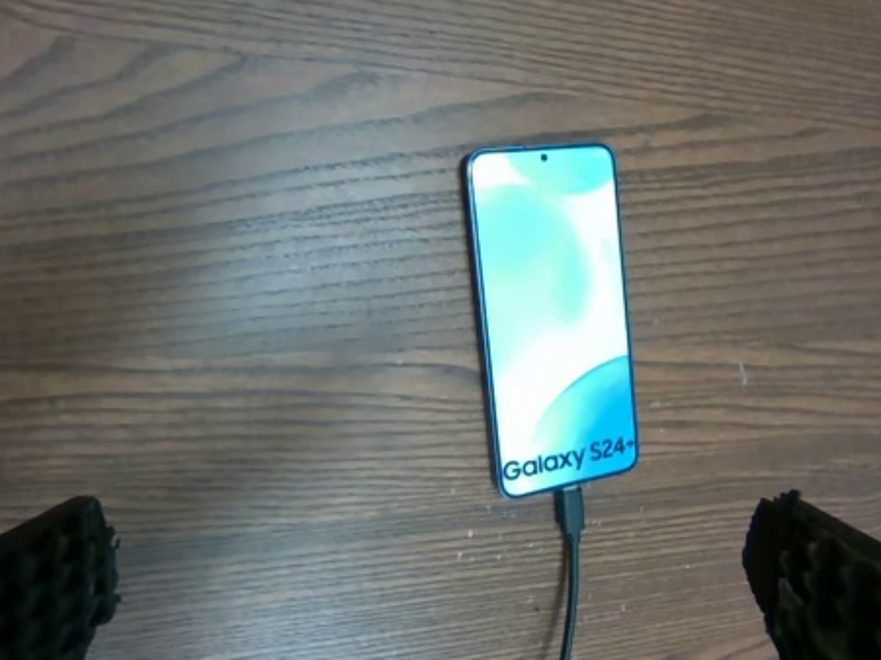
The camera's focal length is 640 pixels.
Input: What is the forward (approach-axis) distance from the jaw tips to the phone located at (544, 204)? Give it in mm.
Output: 204 millimeters.
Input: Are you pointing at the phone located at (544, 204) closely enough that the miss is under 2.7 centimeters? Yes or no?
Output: No.
